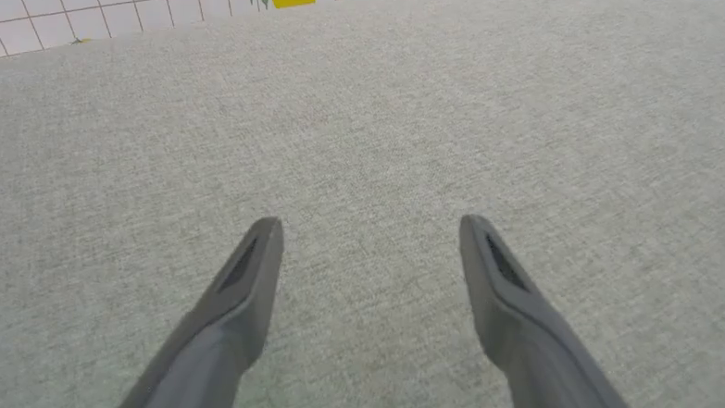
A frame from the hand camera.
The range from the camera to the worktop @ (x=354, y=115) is 0.188 m.
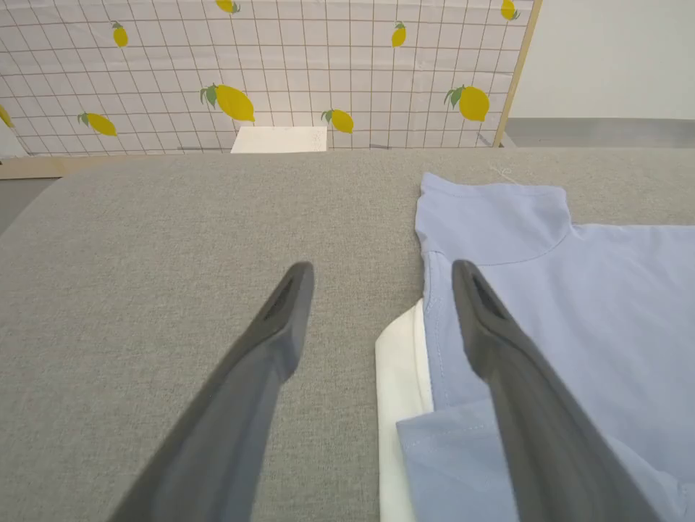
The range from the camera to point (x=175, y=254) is 0.303 m.
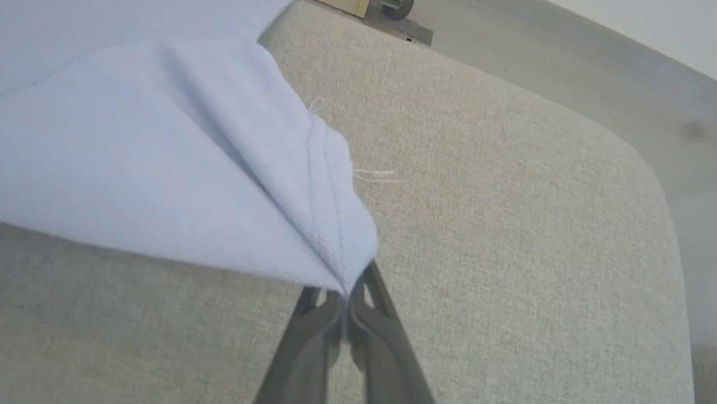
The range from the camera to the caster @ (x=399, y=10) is 0.791 m.
